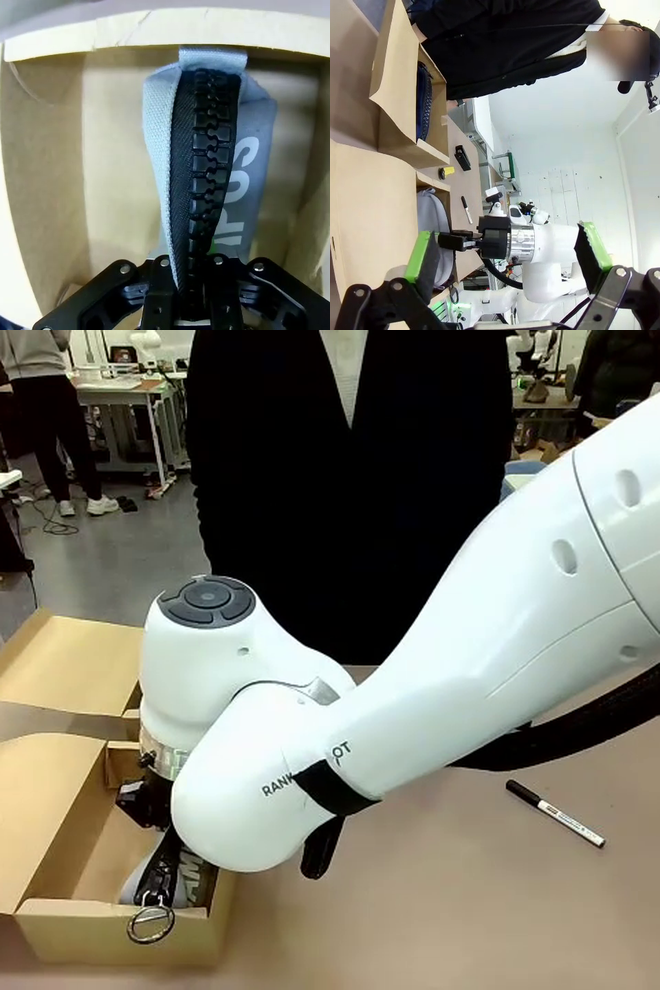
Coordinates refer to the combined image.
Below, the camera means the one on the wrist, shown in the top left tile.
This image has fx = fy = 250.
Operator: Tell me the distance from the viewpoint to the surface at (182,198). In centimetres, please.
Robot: About 8.3 cm.
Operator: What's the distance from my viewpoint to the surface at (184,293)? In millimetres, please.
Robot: Somewhere near 90 mm.
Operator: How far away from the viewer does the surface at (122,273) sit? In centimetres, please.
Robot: The depth is 9.4 cm.
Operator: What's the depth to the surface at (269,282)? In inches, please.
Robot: About 3.2 in.
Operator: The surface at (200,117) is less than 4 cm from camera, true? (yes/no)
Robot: No.
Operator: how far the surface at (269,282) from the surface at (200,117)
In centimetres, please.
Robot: About 6.7 cm.
